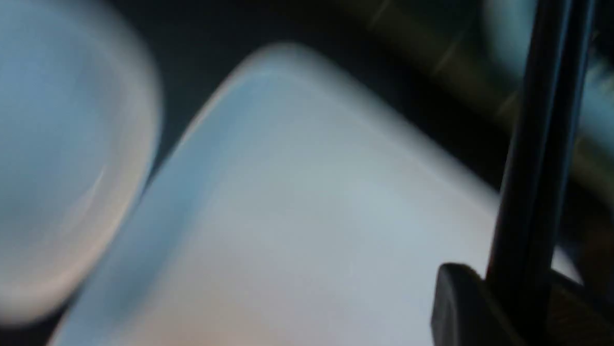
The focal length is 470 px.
The chopsticks at (544, 138) is how far from the camera? (Unit: centimeters) Tell me briefly.
The depth is 9.7cm.
Quick one: depth of point (451, 137)? (Unit: centimeters) Tell me briefly.
Close to 26.9cm.
how far the plate at (315, 216) from the chopsticks at (544, 138)
(Unit: centimeters) Tell me briefly.
They're about 17.5cm apart.
How far into the scene is the plate at (315, 216), counting from the camera? (Unit: centimeters) Tell me briefly.
Around 26.3cm.
does point (20, 332) sit further than 20cm away from the lens
yes
How far does point (440, 28) lie from the point of view of this shot? (Unit: centimeters) Tell me briefly.
It's roughly 27.5cm from the lens.
